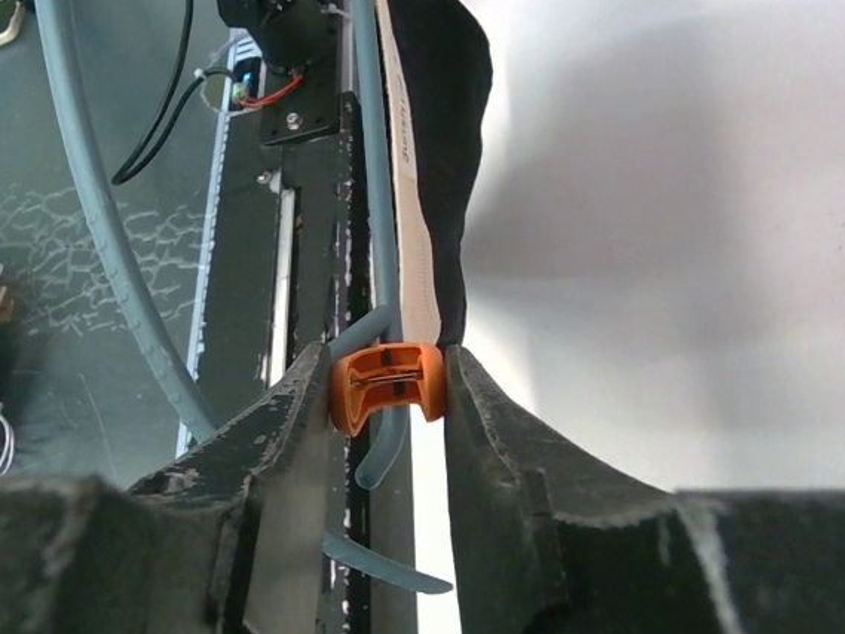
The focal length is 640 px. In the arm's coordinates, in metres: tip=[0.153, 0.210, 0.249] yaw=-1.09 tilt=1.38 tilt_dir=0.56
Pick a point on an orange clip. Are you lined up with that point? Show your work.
Orange clip: pixel (389, 374)
Going straight down, the gripper lands at: (552, 504)
Gap right in the picture: about 0.005 m (as if seen from straight overhead; perspective puts the point's pixel left of the landing spot)
Gap up in the picture: about -0.009 m (as if seen from straight overhead; perspective puts the point's pixel above the landing spot)
Picture right, in the arm's axes = (cos(yaw), sin(yaw)) = (cos(-1.09), sin(-1.09)) = (0.462, -0.887)
Picture up, in the arm's axes = (-sin(yaw), cos(yaw)) = (0.887, 0.462)
Move = gap right * picture right + gap up * picture up = 0.005 * (0.462, -0.887) + (-0.009) * (0.887, 0.462) = (-0.006, -0.009) m
Goal = tip + move = (0.153, 0.210) + (-0.006, -0.009) = (0.147, 0.201) m
Length of the move = sqrt((-0.006)^2 + (-0.009)^2) = 0.011 m
Lined up (within 0.02 m)? 0.011 < 0.02, so yes
